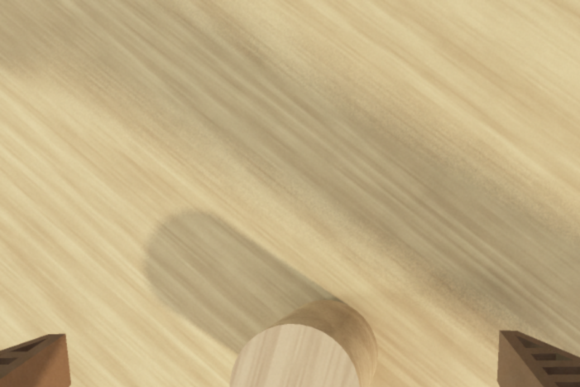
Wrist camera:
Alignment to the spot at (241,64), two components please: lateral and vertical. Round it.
3 centimetres to the left and 7 centimetres up.

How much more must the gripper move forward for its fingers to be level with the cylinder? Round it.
6 centimetres.

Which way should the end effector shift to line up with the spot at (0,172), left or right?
Left.

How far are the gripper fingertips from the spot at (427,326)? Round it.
13 centimetres.

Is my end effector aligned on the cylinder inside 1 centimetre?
Nope.

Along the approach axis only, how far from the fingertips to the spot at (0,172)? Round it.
16 centimetres.

